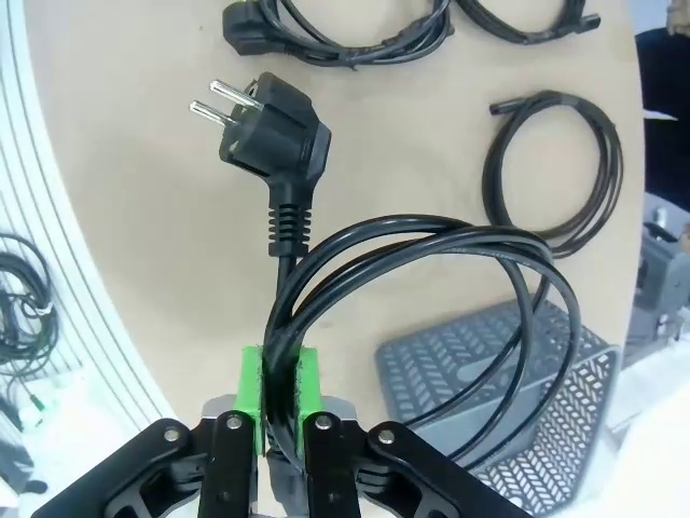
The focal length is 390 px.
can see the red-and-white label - No
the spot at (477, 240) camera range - 140 mm
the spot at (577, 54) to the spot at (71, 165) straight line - 481 mm
